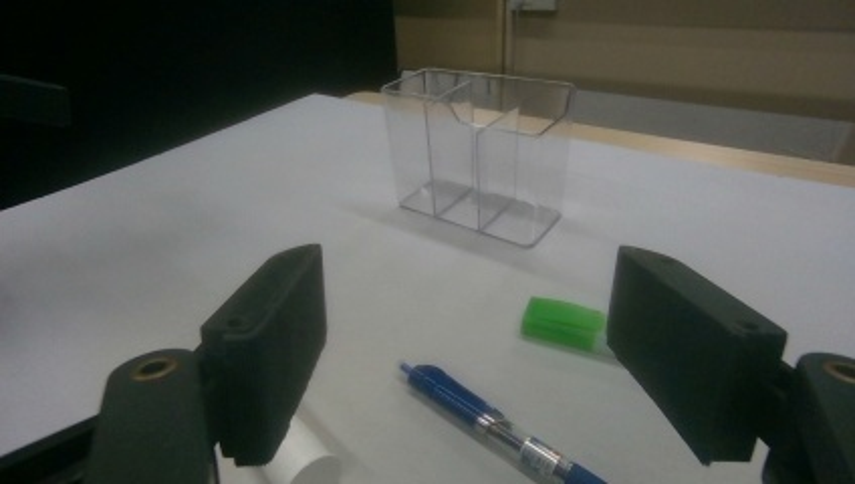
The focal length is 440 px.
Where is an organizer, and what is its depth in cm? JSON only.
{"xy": [478, 140], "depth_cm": 29.0}
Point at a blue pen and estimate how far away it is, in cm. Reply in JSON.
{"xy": [533, 454], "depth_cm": 18.5}
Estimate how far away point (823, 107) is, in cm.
128.1
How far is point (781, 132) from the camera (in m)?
1.76
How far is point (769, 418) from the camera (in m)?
0.07
